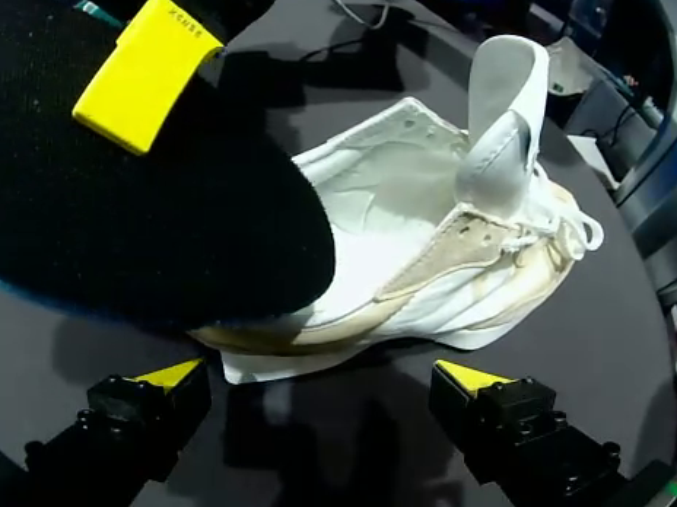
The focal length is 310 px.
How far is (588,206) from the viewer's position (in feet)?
0.872

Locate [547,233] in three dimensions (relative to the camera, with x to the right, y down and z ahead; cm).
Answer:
(10.4, -1.0, 12.7)

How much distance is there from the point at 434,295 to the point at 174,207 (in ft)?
0.313

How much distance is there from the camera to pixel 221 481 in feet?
0.455

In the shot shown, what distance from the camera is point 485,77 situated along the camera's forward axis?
0.324 feet

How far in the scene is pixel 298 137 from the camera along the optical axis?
27.0cm

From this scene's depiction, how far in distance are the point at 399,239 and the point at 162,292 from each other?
153 mm

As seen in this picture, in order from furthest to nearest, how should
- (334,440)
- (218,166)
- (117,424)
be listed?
(334,440) > (218,166) > (117,424)

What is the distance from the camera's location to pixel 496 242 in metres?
0.115

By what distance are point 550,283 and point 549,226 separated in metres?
0.063

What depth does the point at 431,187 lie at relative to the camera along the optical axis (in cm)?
16.2

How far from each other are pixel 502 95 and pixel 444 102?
0.263 metres

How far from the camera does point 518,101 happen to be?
0.233 ft

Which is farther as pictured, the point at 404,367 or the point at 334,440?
the point at 404,367

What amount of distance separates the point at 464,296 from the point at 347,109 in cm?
23.9

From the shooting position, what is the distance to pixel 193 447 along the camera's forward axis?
14.7 centimetres

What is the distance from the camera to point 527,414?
62 mm

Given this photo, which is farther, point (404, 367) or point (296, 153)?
point (296, 153)

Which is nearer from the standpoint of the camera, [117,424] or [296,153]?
[117,424]

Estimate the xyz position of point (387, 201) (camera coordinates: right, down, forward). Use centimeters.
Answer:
(2.8, -2.9, 17.3)

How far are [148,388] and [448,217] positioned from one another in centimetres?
10.4

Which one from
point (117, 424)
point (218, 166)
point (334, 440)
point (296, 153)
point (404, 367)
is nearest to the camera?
point (117, 424)

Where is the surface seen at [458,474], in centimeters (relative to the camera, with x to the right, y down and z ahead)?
(7.7, 14.0, 14.8)
